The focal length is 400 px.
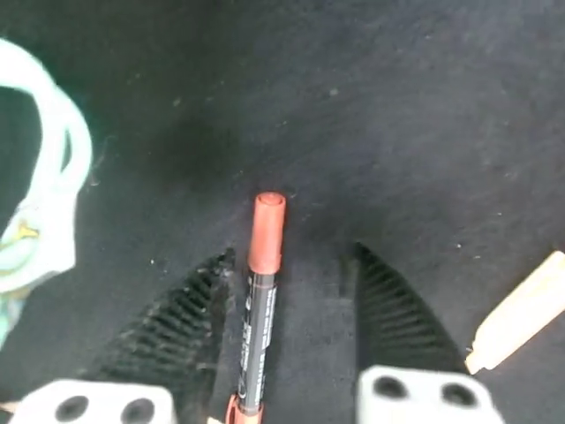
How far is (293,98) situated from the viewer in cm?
11.4

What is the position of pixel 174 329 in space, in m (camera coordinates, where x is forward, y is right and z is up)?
(0.095, -0.024, -0.029)

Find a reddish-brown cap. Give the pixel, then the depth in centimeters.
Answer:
(267, 237), 13.0 centimeters

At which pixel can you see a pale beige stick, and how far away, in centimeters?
[521, 309], 14.1 centimeters

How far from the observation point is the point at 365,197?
0.127 m

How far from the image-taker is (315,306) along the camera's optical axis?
15.1 centimetres

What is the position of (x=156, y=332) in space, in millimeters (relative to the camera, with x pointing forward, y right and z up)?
(93, -28, -29)

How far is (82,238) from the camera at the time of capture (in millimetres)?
140

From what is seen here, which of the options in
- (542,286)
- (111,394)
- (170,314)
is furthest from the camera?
(542,286)

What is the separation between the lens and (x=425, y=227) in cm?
13.2

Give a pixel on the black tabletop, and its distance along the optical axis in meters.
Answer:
[415,98], 0.112 meters

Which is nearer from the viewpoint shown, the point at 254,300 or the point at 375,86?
the point at 375,86

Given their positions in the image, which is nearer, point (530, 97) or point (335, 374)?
point (530, 97)

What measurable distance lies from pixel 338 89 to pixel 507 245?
0.255 ft

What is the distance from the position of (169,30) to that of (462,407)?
11.0 cm

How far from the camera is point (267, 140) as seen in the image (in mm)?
120

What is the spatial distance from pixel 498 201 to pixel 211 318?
9.4cm

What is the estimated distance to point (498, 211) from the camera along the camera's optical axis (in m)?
0.128

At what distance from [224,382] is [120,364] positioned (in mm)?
100

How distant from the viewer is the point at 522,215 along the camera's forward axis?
0.128 m
